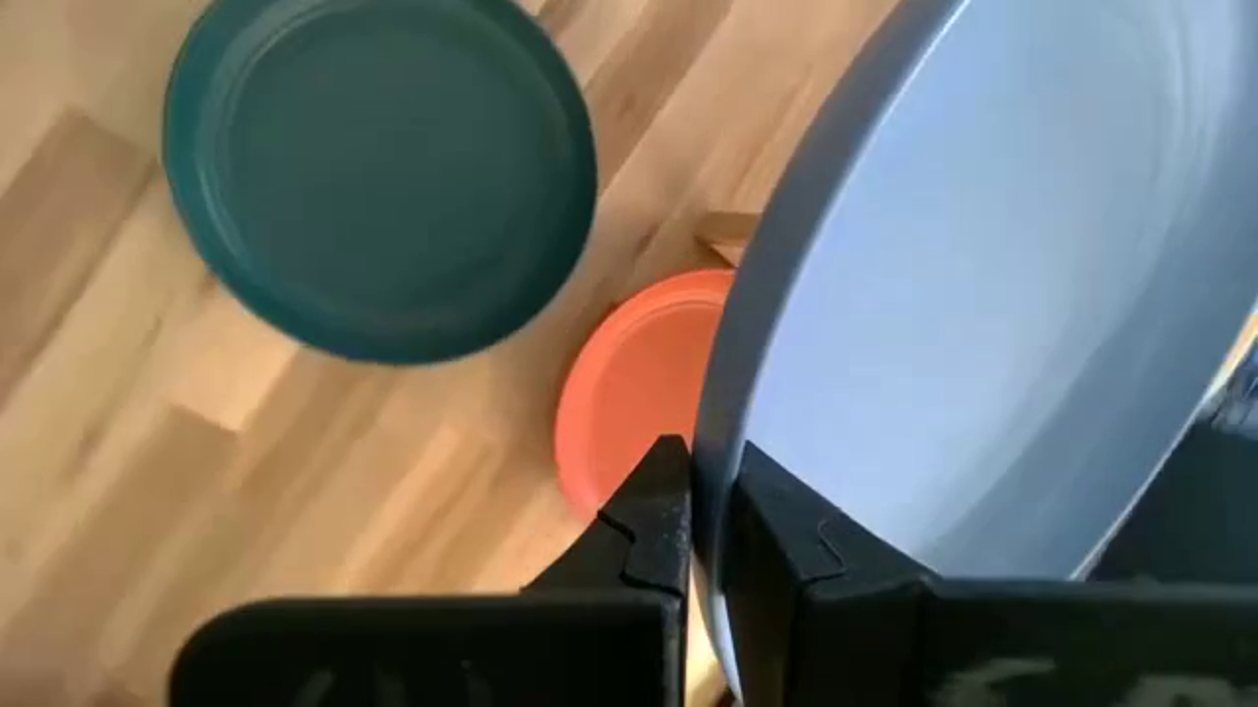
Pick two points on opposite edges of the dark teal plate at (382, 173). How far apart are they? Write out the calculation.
Physical size ≈ 19.7 cm
Edge pixels: (171, 181), (596, 181)
Size in the image = 596 - 171 = 425 px
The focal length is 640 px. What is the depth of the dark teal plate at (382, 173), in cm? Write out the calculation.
Depth = focal length · physical size / size in the image = 640 · 19.7 / 425 = 29.7 cm
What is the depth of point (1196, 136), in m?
0.160
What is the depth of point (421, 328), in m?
0.342
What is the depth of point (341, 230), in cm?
32.2
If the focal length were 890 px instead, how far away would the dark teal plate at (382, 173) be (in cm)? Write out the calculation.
Depth = focal length · physical size / size in the image = 890 · 19.7 / 425 = 41.3 cm
